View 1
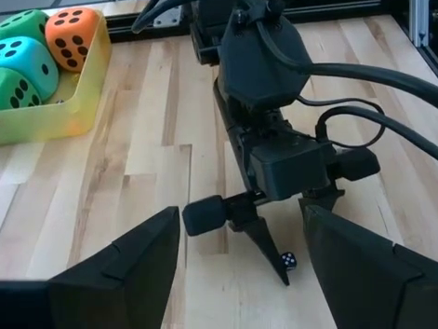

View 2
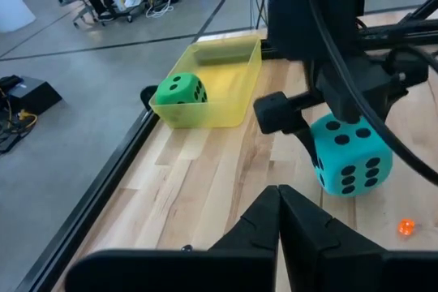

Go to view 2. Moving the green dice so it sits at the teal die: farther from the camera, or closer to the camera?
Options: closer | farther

closer

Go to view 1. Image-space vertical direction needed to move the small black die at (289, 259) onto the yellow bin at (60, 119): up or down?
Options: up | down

up

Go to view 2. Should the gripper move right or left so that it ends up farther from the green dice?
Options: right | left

right

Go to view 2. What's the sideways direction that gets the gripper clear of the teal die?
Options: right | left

left

